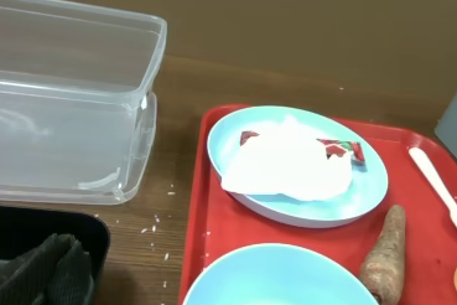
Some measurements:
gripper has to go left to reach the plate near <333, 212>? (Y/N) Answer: N
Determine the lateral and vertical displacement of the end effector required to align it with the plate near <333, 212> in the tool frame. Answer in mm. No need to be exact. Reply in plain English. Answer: The sideways and vertical offset from the gripper's axis to the plate near <333, 212> is 49 mm to the right and 169 mm down.
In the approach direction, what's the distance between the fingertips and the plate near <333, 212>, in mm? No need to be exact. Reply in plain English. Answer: Along the gripper's pointing direction, the plate near <333, 212> lies ahead of the fingertips by 219 mm.
